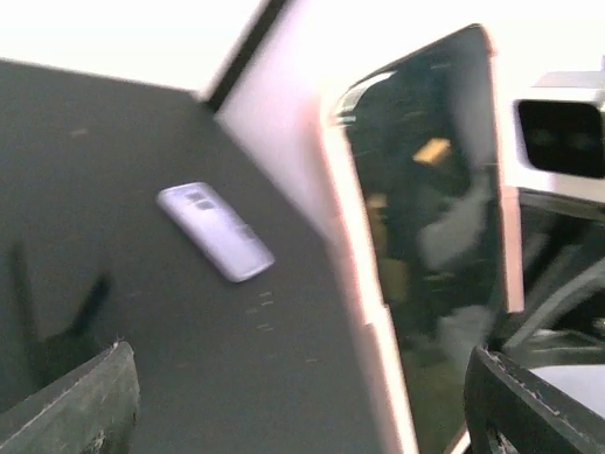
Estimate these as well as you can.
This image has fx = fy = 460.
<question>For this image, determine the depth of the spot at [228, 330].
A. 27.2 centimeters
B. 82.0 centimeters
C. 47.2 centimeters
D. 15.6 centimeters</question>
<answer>C</answer>
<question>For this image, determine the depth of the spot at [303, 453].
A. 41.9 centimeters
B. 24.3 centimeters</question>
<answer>A</answer>
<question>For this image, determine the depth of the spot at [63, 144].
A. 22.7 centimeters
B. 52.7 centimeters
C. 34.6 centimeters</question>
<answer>B</answer>
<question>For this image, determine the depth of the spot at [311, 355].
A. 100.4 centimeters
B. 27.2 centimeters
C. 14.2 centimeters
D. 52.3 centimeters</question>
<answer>D</answer>
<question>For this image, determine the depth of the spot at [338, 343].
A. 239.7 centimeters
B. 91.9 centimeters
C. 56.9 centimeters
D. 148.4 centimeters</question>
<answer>C</answer>
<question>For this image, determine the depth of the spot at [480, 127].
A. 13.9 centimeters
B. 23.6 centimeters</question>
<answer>A</answer>
